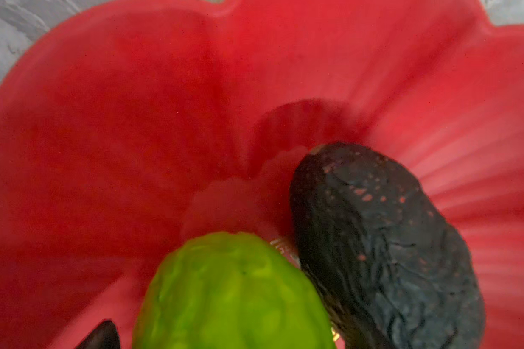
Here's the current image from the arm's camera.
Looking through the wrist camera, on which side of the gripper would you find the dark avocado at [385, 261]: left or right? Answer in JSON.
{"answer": "right"}
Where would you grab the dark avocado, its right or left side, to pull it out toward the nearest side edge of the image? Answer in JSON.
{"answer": "right"}
